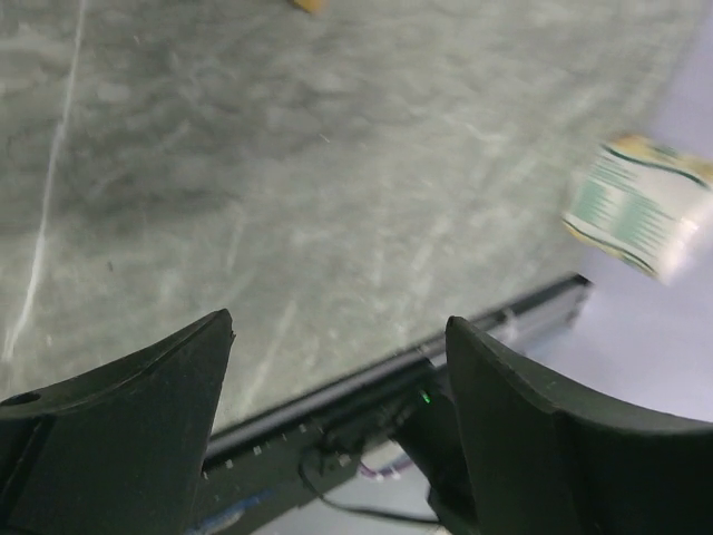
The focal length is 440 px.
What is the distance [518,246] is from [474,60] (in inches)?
7.49

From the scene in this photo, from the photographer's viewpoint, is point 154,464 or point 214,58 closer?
point 154,464

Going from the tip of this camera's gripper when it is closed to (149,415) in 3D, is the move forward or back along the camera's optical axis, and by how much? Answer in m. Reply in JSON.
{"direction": "back", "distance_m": 0.058}

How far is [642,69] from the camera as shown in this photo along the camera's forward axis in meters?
0.339

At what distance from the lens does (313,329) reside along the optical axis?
277 mm

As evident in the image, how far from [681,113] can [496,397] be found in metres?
0.448

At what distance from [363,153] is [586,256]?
383mm

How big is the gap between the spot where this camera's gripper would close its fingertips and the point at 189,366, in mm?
52

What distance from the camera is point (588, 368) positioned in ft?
1.883

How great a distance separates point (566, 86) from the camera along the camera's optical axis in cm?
29.4

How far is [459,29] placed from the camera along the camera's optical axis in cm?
21.6

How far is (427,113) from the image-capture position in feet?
0.767

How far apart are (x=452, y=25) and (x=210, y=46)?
0.398 feet

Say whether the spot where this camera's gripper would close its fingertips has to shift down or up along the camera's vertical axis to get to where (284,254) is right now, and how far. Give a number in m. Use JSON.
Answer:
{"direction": "up", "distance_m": 0.026}

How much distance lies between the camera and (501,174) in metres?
0.305

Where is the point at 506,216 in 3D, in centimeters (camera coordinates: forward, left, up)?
(34.0, -11.8, 4.2)

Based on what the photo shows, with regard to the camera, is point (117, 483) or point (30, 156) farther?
point (30, 156)

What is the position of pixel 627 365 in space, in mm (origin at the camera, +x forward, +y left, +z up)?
(527, -333, -116)

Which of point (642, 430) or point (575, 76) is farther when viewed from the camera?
point (575, 76)

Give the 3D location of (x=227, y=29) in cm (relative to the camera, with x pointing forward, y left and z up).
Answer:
(15.6, 4.6, 8.7)

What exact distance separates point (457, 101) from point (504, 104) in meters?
0.043

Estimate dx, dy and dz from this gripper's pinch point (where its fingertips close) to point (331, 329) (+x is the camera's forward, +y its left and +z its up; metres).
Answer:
(0.138, 0.010, -0.021)

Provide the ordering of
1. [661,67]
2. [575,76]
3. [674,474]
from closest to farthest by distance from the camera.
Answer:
[674,474]
[575,76]
[661,67]

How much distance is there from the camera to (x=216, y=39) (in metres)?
0.155

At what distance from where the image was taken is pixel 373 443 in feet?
1.306

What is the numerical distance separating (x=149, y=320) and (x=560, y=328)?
52.4 centimetres

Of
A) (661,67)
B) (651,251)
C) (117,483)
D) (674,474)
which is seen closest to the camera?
(674,474)
